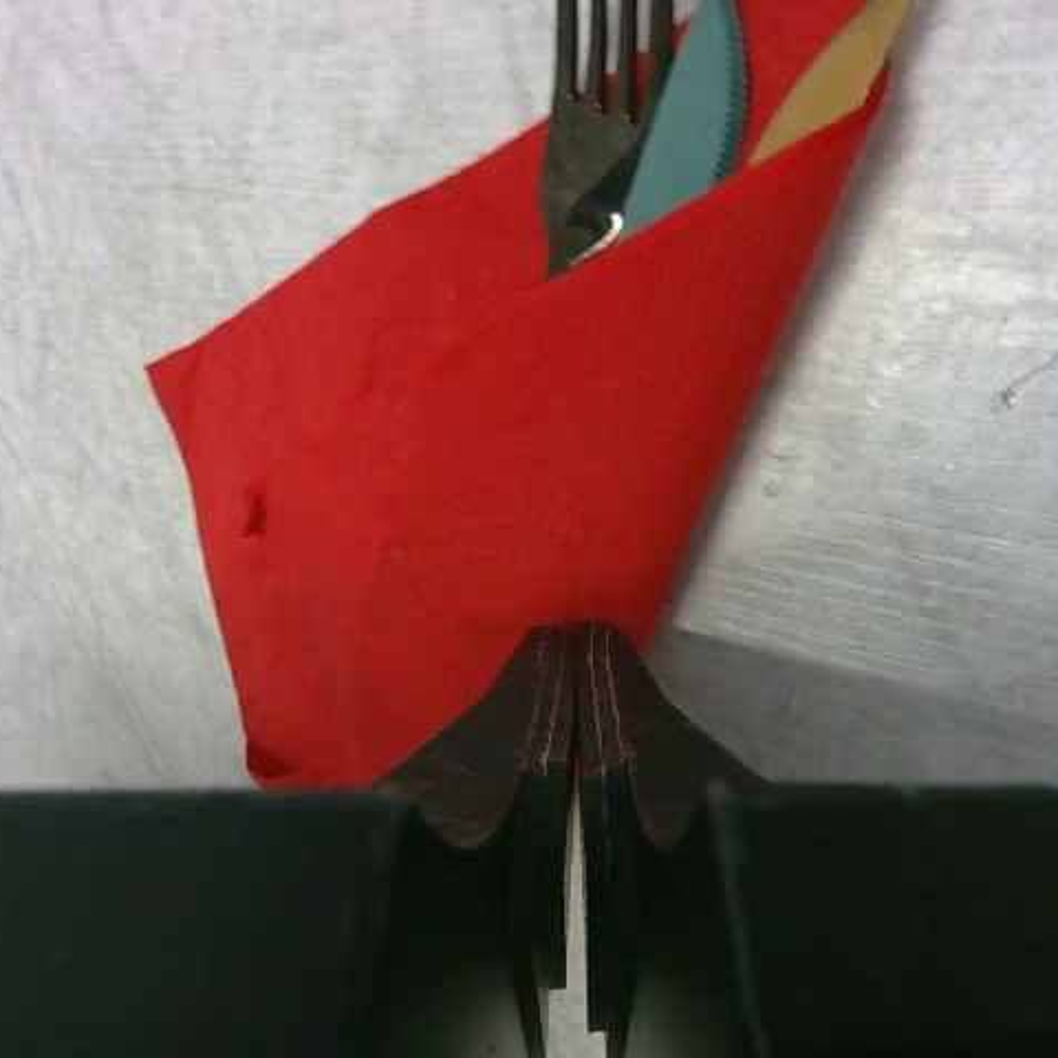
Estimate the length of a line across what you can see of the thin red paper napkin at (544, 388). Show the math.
Real size: about 9.1 cm
Opposite edges: (440, 184), (658, 610)
Apparent size = sqrt((658 - 440)^2 + (610 - 184)^2) = 479 px
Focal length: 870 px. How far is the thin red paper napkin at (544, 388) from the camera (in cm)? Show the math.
Distance = focal length * real size / apparent size = 870 * 9.1 / 479 = 16.5 cm
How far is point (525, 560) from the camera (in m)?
0.157
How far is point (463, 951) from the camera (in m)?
0.051
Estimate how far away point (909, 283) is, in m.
0.120
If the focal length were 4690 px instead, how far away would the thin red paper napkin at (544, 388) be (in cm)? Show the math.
Distance = focal length * real size / apparent size = 4690 * 9.1 / 479 = 89.1 cm
